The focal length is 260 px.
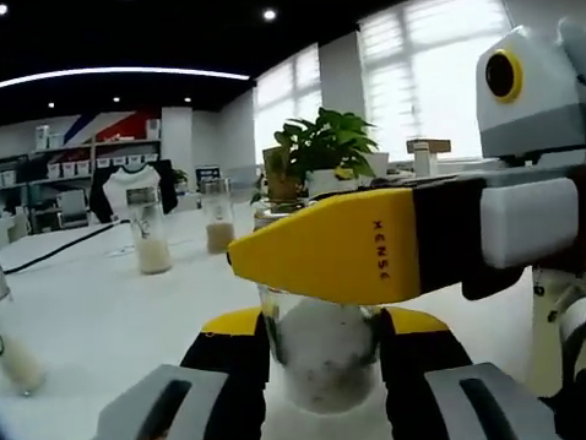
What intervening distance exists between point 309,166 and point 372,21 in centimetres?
251.4

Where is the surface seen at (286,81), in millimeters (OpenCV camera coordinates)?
(-151, -2077, 3500)

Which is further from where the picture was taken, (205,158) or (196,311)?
(205,158)

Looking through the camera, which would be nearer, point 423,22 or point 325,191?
point 325,191

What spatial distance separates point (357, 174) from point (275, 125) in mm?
3234

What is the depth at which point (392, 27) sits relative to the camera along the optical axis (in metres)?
2.00

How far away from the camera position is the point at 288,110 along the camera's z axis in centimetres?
355.7

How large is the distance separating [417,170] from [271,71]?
3692mm

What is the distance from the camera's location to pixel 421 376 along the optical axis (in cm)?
5.7

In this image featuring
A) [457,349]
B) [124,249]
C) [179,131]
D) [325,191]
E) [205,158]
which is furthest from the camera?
[205,158]

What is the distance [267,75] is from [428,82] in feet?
9.27

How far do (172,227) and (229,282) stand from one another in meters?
0.51

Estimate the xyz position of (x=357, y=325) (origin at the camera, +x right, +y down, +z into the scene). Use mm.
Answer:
(22, 38, 84)

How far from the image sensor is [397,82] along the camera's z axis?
215.7 centimetres

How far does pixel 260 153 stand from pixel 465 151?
3297 millimetres

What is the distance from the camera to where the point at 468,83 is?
1.60 meters

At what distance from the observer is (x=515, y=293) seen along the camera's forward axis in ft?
0.54

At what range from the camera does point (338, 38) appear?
254.0cm

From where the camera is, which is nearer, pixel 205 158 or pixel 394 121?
pixel 394 121

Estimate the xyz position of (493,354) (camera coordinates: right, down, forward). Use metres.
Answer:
(0.122, 0.092, 0.110)

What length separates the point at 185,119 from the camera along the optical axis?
4801 mm

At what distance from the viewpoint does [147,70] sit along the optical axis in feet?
9.23

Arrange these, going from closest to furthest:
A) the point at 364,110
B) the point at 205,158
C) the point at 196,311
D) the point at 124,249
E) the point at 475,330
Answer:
1. the point at 475,330
2. the point at 196,311
3. the point at 124,249
4. the point at 364,110
5. the point at 205,158
